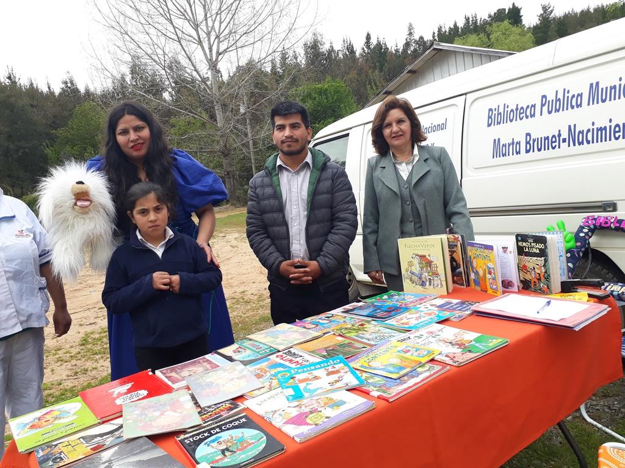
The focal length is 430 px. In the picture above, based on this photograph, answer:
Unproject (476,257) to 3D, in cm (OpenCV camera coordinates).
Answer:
(86, 12, 224)

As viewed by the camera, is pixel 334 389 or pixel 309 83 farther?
pixel 309 83

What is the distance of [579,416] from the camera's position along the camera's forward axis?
2.49m

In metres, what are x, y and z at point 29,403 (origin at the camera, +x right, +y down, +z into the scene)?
(-1.46, 0.88, 2.20)

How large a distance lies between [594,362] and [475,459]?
2.78 feet

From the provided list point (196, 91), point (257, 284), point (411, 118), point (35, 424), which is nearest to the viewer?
point (35, 424)

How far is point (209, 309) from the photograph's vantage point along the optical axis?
2.39 meters

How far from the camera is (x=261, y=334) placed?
185 cm

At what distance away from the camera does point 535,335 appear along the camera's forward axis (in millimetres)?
1583

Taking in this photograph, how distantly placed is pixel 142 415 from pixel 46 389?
3409mm

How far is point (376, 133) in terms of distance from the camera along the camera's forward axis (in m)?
2.76

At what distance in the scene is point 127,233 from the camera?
2.26m

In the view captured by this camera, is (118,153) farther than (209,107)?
No

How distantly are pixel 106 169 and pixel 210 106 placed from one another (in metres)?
19.8

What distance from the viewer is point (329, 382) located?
1.30m

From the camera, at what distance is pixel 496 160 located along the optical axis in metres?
3.12

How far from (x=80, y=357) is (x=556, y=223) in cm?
474

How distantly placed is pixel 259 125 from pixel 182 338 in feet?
69.0

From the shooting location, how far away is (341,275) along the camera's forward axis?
2.62 metres

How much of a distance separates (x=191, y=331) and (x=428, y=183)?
63.0 inches

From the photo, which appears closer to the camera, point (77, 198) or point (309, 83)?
point (77, 198)

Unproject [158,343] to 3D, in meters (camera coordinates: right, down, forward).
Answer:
(-0.69, 0.49, 1.91)

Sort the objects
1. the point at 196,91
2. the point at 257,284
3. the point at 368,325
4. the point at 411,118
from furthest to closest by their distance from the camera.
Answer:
the point at 196,91
the point at 257,284
the point at 411,118
the point at 368,325
